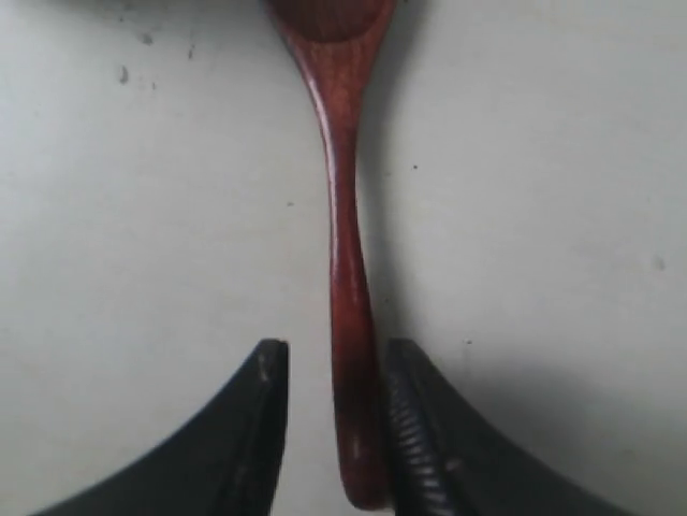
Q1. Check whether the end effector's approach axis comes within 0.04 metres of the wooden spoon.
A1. no

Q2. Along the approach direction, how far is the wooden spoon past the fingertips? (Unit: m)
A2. 0.05

